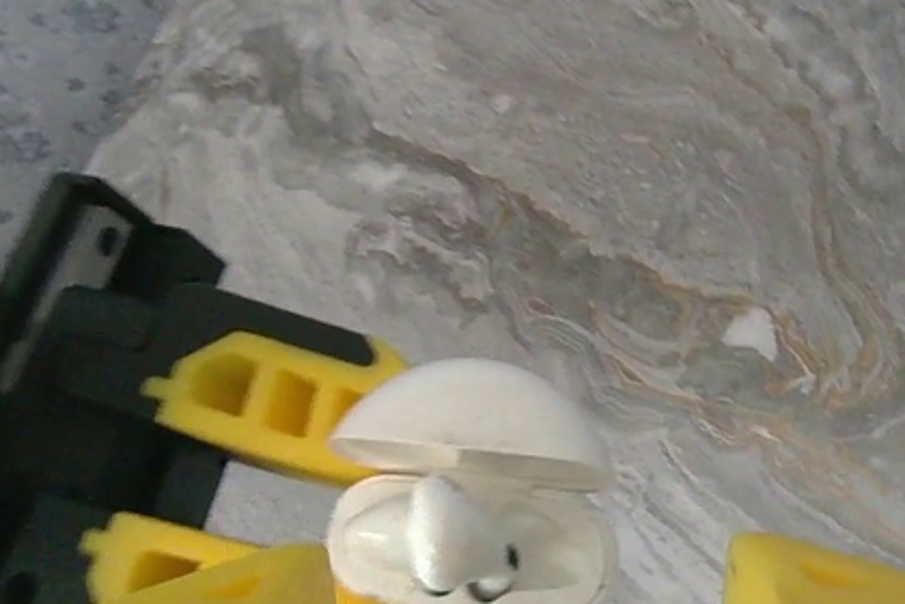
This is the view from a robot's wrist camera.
Width across the white earbud, please.
1.8 cm
Can you tell how far the white earbud is from the camera?
1: 12.7 cm
2: 37.9 cm
3: 65.6 cm
4: 22.0 cm
1: 12.7 cm
For the log: distance between the white earbud at x=457, y=544 and the charging case at x=490, y=426?
1: 1.9 cm
2: 12.4 cm
3: 3.5 cm
4: 6.6 cm
1: 1.9 cm
